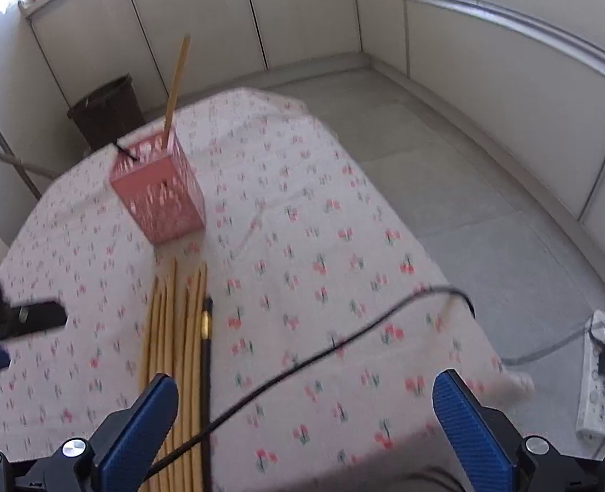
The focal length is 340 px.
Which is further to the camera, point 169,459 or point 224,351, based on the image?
point 224,351

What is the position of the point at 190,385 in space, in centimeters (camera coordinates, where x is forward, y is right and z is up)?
(23.6, -8.8, -10.6)

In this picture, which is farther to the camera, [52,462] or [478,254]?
[478,254]

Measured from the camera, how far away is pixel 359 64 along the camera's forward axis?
1.312 m

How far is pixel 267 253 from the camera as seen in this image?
32.1cm

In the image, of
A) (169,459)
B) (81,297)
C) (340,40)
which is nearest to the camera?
(169,459)

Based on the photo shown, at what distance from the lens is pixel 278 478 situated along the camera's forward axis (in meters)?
0.184

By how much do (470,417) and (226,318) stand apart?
0.760 ft

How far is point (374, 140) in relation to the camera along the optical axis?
0.911 meters

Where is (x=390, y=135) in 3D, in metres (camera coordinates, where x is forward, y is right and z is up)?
(0.917, 0.250, 0.322)

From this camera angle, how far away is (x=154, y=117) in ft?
4.062

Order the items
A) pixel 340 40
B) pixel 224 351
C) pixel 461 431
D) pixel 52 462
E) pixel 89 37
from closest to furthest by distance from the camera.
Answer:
1. pixel 52 462
2. pixel 461 431
3. pixel 224 351
4. pixel 89 37
5. pixel 340 40

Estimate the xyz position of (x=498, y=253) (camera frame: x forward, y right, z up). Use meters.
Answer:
(0.587, 0.385, -0.005)

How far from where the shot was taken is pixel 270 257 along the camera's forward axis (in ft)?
1.038

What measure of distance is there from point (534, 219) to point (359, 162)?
17.84 inches

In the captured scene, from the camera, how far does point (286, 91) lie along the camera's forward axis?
4.124ft

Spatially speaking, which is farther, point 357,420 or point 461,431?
point 357,420

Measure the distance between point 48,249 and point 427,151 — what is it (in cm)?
87.5

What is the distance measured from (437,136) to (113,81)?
1.142 meters

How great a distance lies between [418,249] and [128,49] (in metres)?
1.280

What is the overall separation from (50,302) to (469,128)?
0.987 m

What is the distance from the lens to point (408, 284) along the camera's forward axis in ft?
0.881

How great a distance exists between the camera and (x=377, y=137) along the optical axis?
0.917 metres
